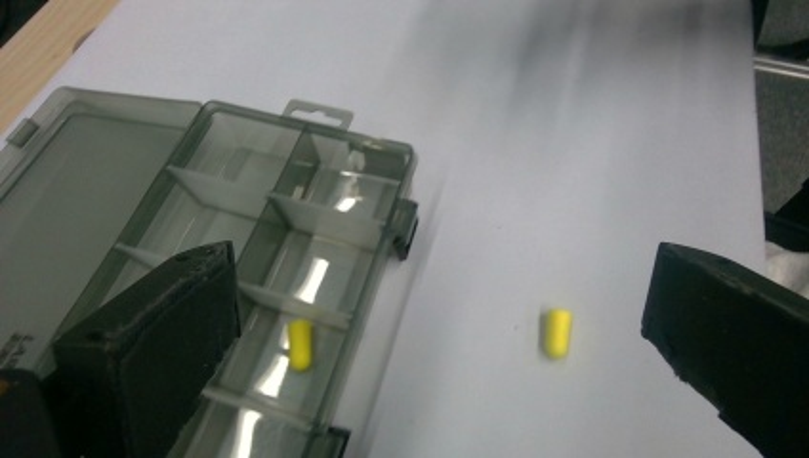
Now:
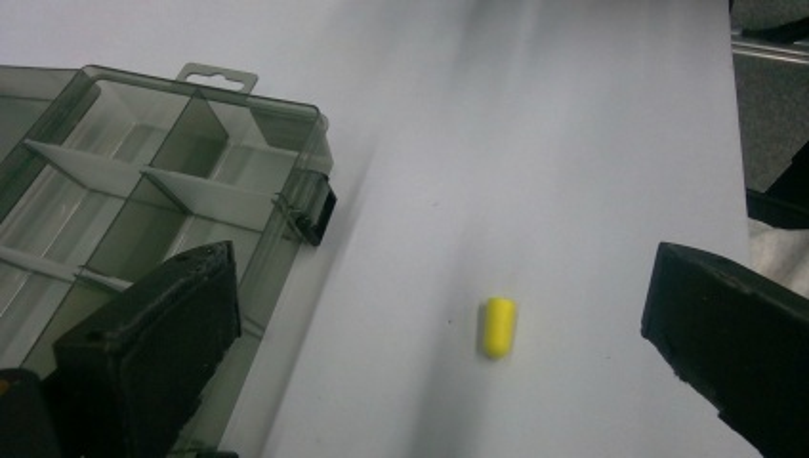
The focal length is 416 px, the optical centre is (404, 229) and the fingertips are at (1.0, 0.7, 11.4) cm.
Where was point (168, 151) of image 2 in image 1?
[285, 178]
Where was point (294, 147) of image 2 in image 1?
[384, 175]
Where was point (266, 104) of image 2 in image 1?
[364, 139]
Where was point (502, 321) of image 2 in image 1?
[561, 328]
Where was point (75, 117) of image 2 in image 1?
[197, 144]
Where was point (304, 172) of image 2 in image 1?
[402, 201]
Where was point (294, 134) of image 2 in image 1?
[387, 165]
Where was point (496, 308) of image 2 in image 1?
[555, 317]
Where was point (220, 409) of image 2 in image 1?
[333, 393]
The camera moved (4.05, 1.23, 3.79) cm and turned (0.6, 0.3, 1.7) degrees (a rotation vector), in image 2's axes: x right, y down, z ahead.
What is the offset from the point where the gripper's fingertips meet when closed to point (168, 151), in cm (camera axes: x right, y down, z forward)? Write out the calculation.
In image 1: (285, 178)
Lens distortion: small
With the camera's turn undone = (285, 178) rotated by (-0.6, -0.3, -1.7) degrees = (281, 186)
Parallax in x = 281 - 168 = 113 px
Pixels from centre = 281 - 404 = -123 px
Depth = (focal length * move right - pixels from centre * move ahead) / parallax = (416 * 4.05 - (-123) * 3.79) / 113 = (1684.8 - (-466.17)) / 113 = 2150.97 / 113 = 19.0 cm
Right of the camera = (x - centre x) * depth / focal length = (168 - 404) * 19.0 / 416 = -10.8 cm
Down from the camera = (y - centre y) * depth / focal length = (151 - 229) * 19.0 / 416 = -3.6 cm
From the fingertips = (right, down, depth) - fingertips = (-10.8, -3.6, 19.0) - (1.0, 0.7, 11.4) = (-11.8, -4.3, 7.6) cm
Between the fingers? no
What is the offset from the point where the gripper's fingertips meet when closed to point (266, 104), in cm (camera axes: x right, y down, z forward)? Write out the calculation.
In image 1: (364, 139)
Lens distortion: small
With the camera's turn undone = (364, 139) rotated by (-0.6, -0.3, -1.7) degrees = (359, 145)
Parallax in x = 359 - 266 = 93 px
Pixels from centre = 359 - 404 = -45 px
Depth = (focal length * move right - pixels from centre * move ahead) / parallax = (416 * 4.05 - (-45) * 3.79) / 93 = (1684.8 - (-170.55)) / 93 = 1855.35 / 93 = 19.9 cm
Right of the camera = (x - centre x) * depth / focal length = (266 - 404) * 19.9 / 416 = -6.6 cm
Down from the camera = (y - centre y) * depth / focal length = (104 - 229) * 19.9 / 416 = -6.0 cm
From the fingertips = (right, down, depth) - fingertips = (-6.6, -6.0, 19.9) - (1.0, 0.7, 11.4) = (-7.6, -6.7, 8.5) cm
Between the fingers? no
